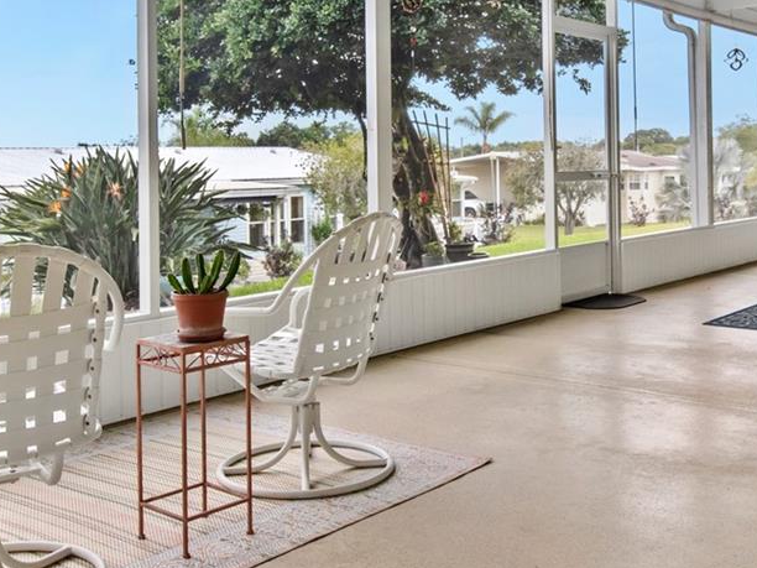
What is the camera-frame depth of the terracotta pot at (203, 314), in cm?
305.7
